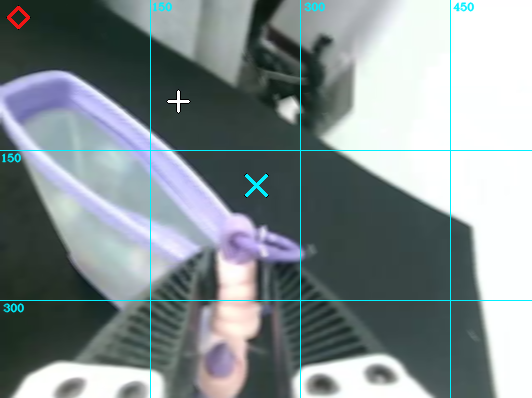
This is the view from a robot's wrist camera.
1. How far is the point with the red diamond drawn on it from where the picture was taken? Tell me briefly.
Depth: 362 mm.
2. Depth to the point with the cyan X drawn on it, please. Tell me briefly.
It's roughly 405 mm from the lens.
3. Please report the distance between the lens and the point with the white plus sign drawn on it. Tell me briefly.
The depth is 406 mm.
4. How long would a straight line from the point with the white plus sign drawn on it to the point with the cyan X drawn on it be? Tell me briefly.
They're about 123 mm apart.
